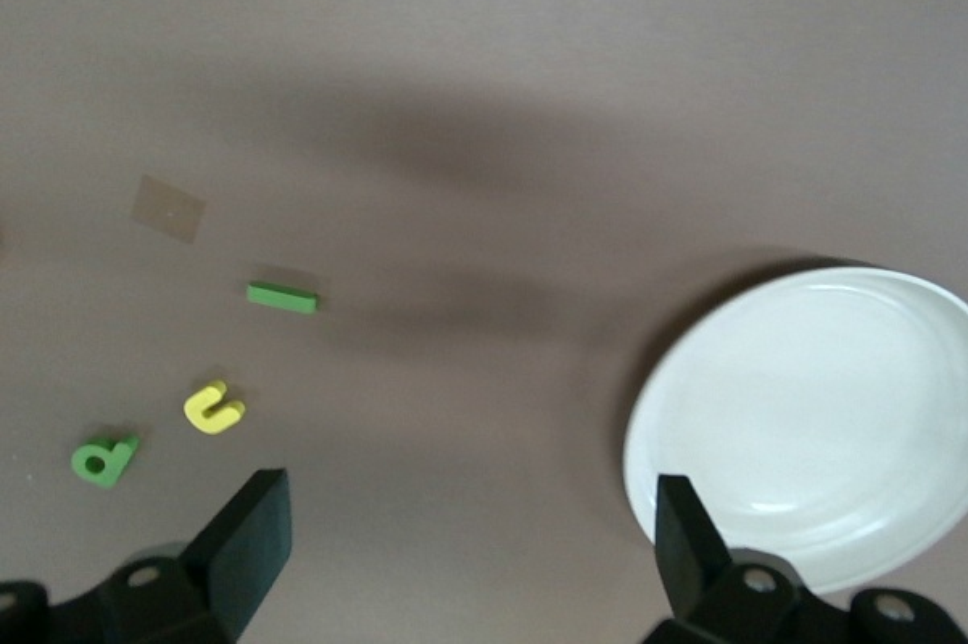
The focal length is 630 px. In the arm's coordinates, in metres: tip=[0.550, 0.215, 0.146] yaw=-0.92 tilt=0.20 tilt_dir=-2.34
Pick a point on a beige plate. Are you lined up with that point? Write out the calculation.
Beige plate: at (822, 427)
Spot straight below the gripper: (484, 287)
Error right in the picture ≈ 0.181 m
Error up in the picture ≈ -0.085 m
Picture right, in the arm's axes = (cos(yaw), sin(yaw)) = (cos(-0.92), sin(-0.92)) = (0.606, -0.796)
Picture up, in the arm's axes = (-sin(yaw), cos(yaw)) = (0.796, 0.606)
Move = error right × picture right + error up × picture up = 0.181 × (0.606, -0.796) + (-0.085) × (0.796, 0.606) = (0.042, -0.196) m
Goal = tip + move = (0.550, 0.215) + (0.042, -0.196) = (0.592, 0.019) m
Length of the move = √(0.042² + (-0.196)²) = 0.200 m
Lined up (within 0.02 m)? 0.200 ≥ 0.02, so no
